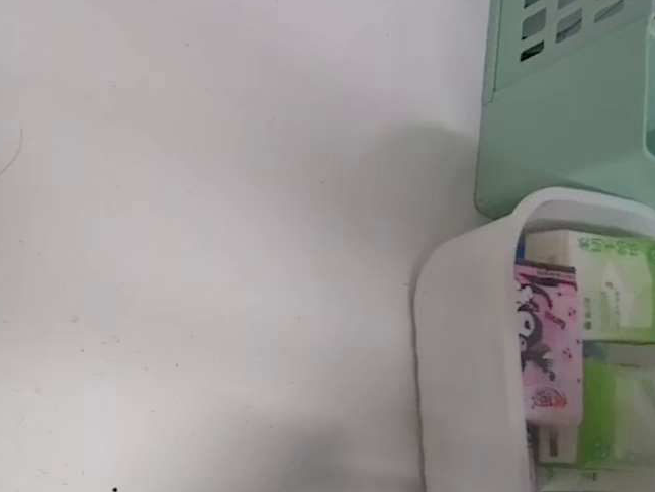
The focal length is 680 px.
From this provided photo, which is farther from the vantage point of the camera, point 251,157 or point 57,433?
point 251,157

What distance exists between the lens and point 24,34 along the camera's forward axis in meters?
0.283

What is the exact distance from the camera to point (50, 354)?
10.15 inches

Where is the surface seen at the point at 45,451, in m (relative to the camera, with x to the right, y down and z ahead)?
(-0.110, 0.075, 0.247)

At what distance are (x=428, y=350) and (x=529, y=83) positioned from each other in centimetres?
16.8

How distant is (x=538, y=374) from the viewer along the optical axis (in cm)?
36.6

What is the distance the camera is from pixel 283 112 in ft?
1.232

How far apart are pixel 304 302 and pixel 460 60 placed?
198 millimetres

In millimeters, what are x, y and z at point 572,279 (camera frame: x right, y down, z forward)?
(114, 20, 399)

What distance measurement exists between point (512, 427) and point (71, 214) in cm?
21.6

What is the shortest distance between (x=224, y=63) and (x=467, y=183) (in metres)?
0.176

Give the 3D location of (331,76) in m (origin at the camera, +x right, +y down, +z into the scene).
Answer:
(-0.004, -0.083, 0.404)

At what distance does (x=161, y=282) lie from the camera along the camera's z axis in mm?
302

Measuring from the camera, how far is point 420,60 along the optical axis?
1.500ft

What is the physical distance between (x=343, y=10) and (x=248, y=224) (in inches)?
5.50

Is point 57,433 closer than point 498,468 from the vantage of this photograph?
Yes

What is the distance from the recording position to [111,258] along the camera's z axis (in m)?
0.287

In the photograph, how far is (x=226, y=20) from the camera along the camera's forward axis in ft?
1.187

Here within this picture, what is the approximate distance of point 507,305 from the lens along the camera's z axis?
1.157 ft

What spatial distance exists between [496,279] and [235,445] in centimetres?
14.1
